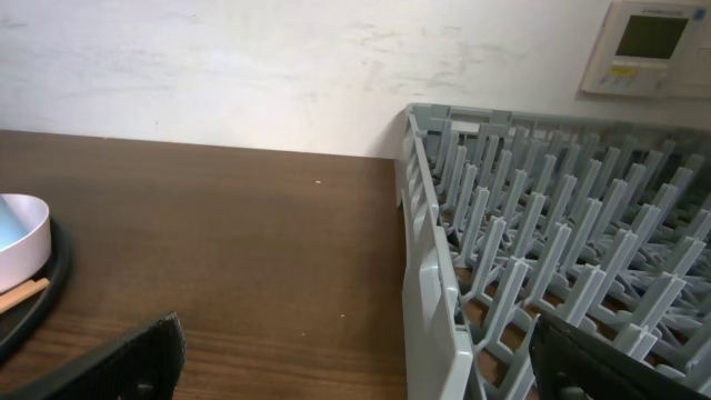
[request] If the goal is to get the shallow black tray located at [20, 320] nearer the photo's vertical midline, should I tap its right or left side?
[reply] left
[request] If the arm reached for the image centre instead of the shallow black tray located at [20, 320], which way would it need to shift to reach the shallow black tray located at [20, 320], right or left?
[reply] left
